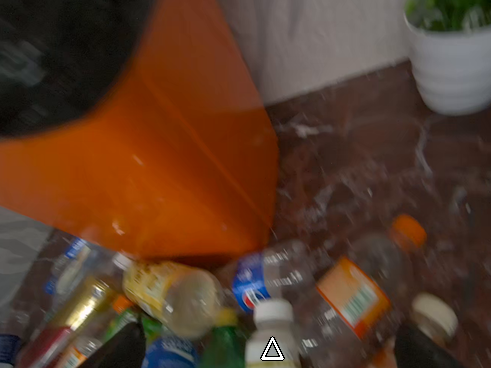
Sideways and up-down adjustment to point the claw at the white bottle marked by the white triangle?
Right 8 millimeters, then down 138 millimeters.

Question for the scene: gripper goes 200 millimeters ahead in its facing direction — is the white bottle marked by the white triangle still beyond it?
No.

